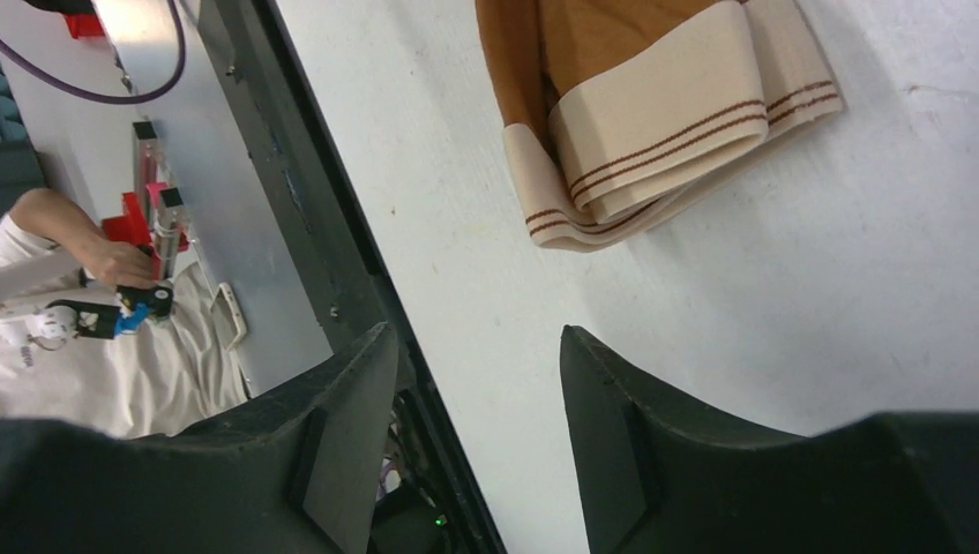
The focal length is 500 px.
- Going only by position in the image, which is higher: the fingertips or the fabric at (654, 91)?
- The fabric at (654, 91)
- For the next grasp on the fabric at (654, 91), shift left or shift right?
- Right
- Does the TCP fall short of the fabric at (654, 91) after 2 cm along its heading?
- Yes
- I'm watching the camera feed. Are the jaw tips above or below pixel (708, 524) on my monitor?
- Above
